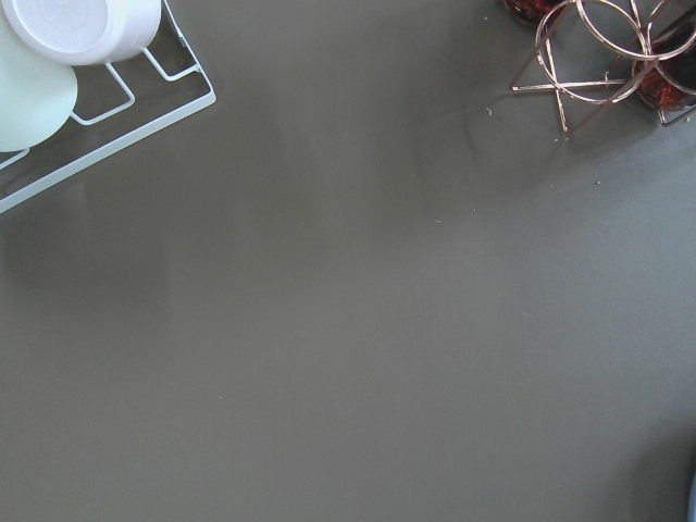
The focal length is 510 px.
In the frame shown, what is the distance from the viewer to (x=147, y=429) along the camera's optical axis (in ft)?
1.191

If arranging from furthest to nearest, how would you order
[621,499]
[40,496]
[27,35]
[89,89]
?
[89,89] → [621,499] → [40,496] → [27,35]

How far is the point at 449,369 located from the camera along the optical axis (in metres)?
0.385

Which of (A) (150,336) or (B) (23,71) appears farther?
(A) (150,336)

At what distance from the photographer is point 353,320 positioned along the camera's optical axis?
1.266 ft

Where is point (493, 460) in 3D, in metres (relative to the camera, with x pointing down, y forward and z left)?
(0.146, 0.375, -0.107)

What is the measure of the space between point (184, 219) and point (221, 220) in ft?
0.092

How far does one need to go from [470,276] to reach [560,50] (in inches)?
8.53

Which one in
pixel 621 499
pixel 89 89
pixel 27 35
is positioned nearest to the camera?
pixel 27 35

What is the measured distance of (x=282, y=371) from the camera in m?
0.376

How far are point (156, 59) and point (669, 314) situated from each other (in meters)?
0.462

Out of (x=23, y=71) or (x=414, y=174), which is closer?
(x=23, y=71)

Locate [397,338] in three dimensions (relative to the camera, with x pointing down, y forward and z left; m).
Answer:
(0.057, 0.386, -0.037)

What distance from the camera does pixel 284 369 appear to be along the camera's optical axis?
37.6cm

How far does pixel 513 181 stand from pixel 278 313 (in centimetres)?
21.8

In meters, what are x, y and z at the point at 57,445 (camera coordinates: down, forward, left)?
(0.129, 0.357, 0.206)

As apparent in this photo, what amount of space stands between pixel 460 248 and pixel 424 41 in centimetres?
18.0

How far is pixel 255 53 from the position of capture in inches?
16.43

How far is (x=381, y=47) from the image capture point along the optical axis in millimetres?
426

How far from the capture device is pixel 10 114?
0.296m

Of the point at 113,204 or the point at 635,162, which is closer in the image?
the point at 113,204

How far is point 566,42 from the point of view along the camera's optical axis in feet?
1.436

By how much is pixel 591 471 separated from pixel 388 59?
0.363 metres
